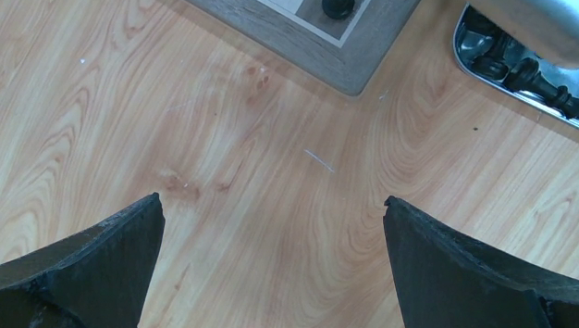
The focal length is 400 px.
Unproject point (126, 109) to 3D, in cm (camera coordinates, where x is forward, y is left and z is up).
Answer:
(27.6, 11.5, 3.8)

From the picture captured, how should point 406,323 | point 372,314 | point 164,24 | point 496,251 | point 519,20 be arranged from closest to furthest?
point 519,20, point 496,251, point 406,323, point 372,314, point 164,24

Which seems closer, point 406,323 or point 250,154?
point 406,323

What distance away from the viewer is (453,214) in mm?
238

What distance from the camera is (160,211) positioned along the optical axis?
0.470ft

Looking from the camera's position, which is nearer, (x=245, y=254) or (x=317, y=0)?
(x=317, y=0)

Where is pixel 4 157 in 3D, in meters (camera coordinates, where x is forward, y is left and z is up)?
(0.296, 0.218, 0.005)

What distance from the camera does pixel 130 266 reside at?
0.114 meters

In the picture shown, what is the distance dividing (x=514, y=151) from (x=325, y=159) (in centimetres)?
10.9

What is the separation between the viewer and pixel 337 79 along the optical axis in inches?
8.83

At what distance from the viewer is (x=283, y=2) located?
0.749 feet

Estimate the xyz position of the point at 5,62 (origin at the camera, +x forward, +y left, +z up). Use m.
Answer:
(0.294, 0.217, 0.077)

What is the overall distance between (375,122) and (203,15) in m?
0.134

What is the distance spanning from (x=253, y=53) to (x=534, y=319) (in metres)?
0.225

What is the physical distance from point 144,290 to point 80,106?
20.5 cm

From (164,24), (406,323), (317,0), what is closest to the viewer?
(406,323)

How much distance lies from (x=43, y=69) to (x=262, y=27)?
0.578ft

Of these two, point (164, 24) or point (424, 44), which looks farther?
point (164, 24)

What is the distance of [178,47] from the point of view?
268mm

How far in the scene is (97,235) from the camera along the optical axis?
0.100 meters

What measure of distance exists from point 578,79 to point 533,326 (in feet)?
0.684

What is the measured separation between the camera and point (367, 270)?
24.8cm

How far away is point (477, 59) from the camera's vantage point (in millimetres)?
230
